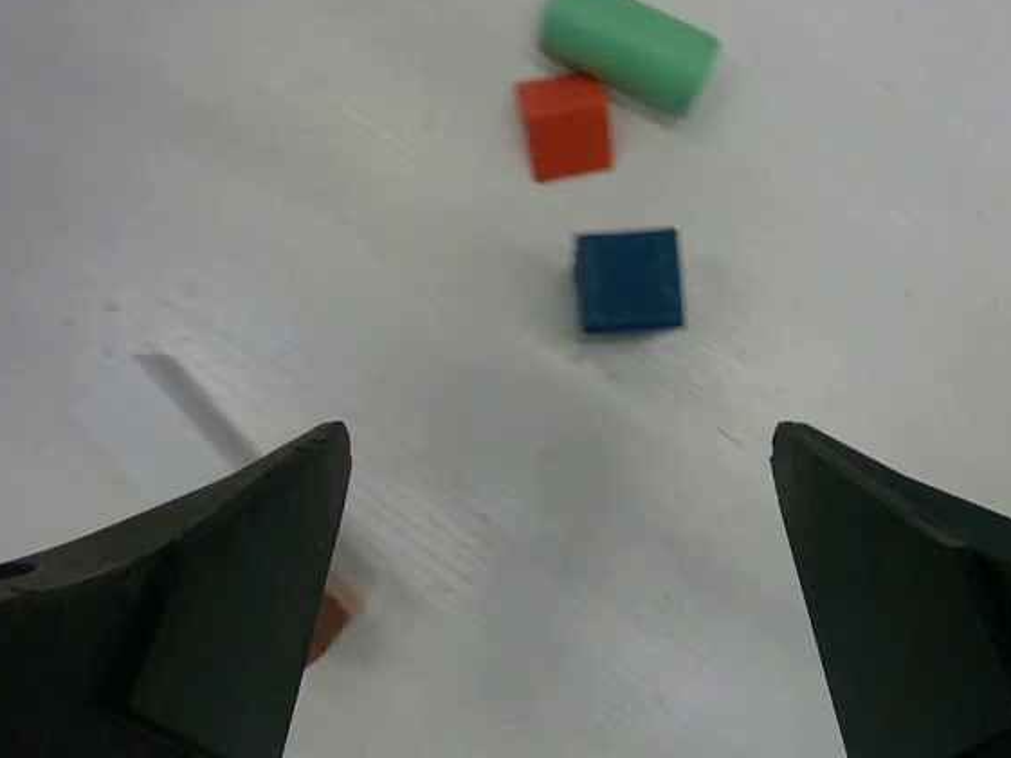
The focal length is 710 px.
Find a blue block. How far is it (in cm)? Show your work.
Location: (628, 288)
Opposite edges: (577, 285), (680, 278)
Size in pixels = √((680 − 577)² + (285 − 278)²) = 103 px
Real size ≈ 2.8 cm
Depth = focal length × real size / size in pixels = 710 × 2.8 / 103 = 19.3 cm
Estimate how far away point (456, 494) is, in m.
0.250
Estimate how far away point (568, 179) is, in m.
0.255
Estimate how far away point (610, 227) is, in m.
0.255
